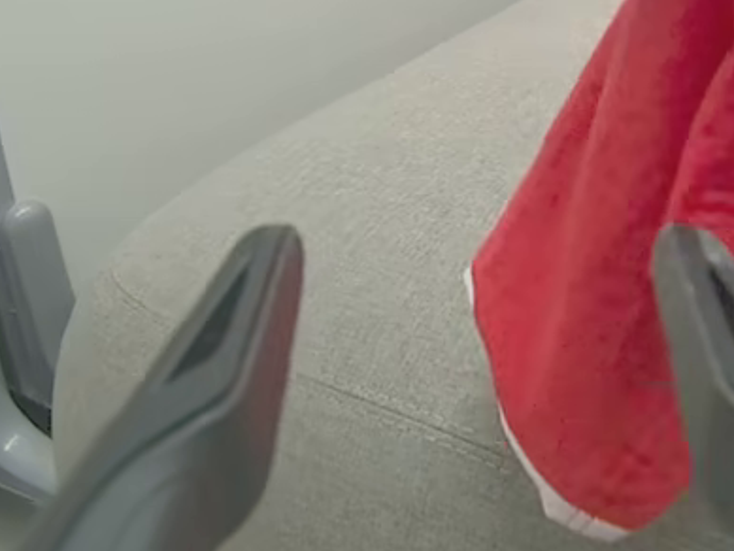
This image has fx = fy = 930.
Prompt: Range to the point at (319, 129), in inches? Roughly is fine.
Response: 22

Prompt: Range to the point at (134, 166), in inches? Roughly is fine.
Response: 33

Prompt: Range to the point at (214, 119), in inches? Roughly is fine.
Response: 35

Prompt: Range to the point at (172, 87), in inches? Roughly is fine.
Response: 33

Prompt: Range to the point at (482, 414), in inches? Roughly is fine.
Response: 14

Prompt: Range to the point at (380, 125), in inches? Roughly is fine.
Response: 21

